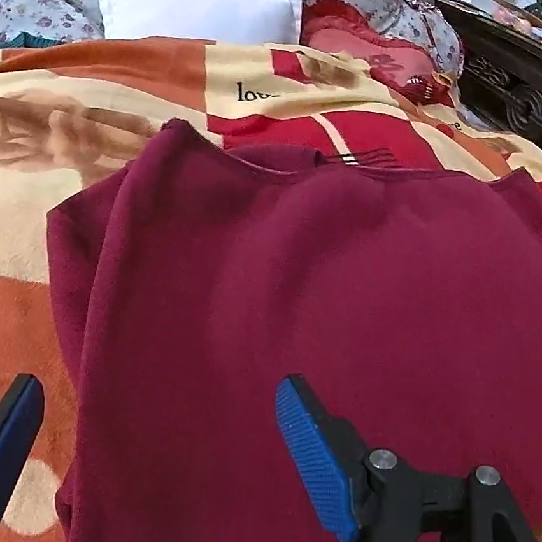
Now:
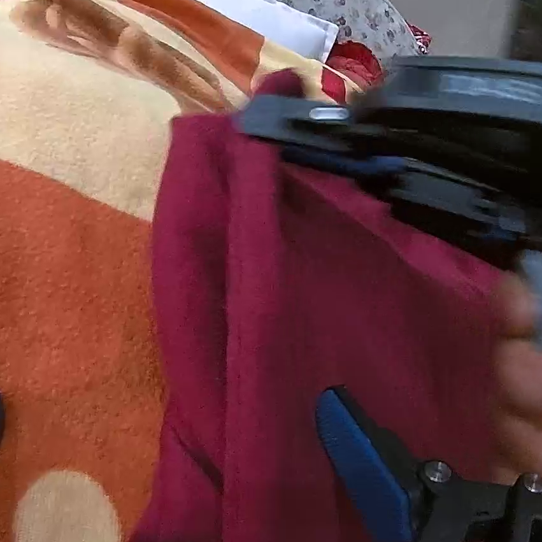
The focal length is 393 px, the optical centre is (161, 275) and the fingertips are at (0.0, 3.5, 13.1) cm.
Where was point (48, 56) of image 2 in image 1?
out of view
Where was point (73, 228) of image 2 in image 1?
[17, 306]
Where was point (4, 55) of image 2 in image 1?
out of view
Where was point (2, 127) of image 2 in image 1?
out of view
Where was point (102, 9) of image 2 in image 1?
[29, 104]
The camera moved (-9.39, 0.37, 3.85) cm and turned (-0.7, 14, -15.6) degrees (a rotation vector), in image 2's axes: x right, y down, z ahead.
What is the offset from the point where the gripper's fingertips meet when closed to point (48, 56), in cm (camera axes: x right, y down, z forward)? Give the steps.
In image 1: out of view, so can't triangulate
Estimated depth ~ 16.5 cm
Right of the camera ~ -5.6 cm
Down from the camera ~ -10.7 cm
From the fingertips = (right, down, depth) - fingertips = (-5.6, -10.7, 16.5) - (0.0, 3.5, 13.1) = (-5.6, -14.2, 3.4) cm
Between the fingers? no
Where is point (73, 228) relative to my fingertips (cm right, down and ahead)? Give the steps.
In image 1: (17, 306)
Lens distortion: small
With the camera's turn undone = (17, 306) rotated by (0.7, -14, 15.6) degrees = (-107, 246)
Disparity in x = -107 - 73 = -180 px
Pixels from centre = -107 - 161 = -268 px
Depth = (focal length * move right - pixels from centre * move ahead) / disparity = (393 * (-9.39) - (-268) * 3.85) / (-180) = (-3690.27 - (-1031.8)) / (-180) = -2658.47 / (-180) = 14.8 cm
Right of the camera = (x - centre x) * depth / focal length = (73 - 161) * 14.8 / 393 = -3.3 cm
Down from the camera = (y - centre y) * depth / focal length = (228 - 275) * 14.8 / 393 = -1.8 cm
From the fingertips = (right, down, depth) - fingertips = (-3.3, -1.8, 14.8) - (0.0, 3.5, 13.1) = (-3.3, -5.3, 1.7) cm
Between the fingers? no
